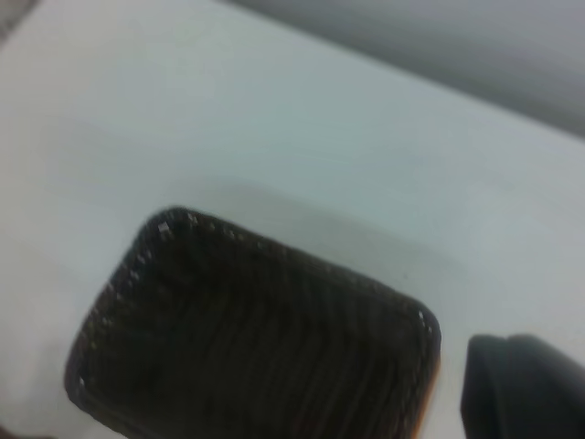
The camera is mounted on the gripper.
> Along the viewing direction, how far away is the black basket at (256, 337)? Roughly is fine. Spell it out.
fifty-eight centimetres
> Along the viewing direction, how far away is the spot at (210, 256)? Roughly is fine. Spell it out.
fifty-eight centimetres
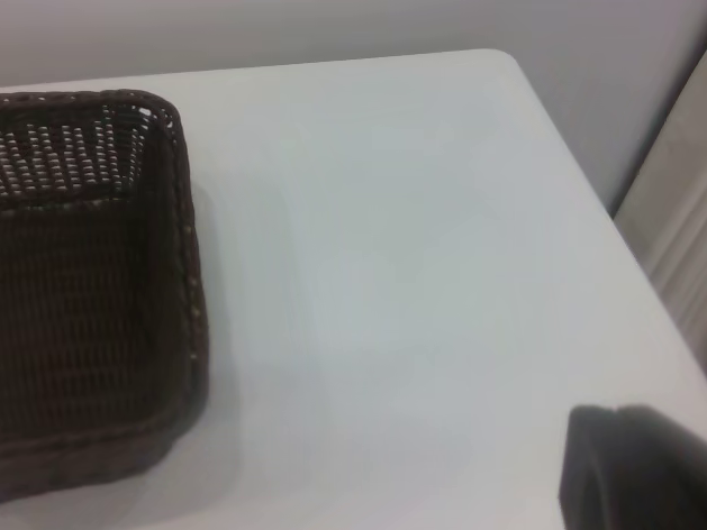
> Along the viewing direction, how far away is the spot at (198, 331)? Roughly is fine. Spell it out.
thirty-nine centimetres
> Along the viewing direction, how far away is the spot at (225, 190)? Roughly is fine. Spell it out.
fifty-seven centimetres
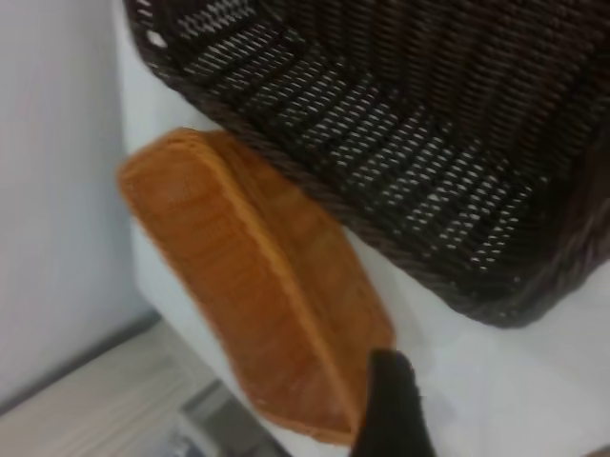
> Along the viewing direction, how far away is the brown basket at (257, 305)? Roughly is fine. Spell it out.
fifty-seven centimetres
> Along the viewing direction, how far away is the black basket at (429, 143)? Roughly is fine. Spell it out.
thirty-three centimetres
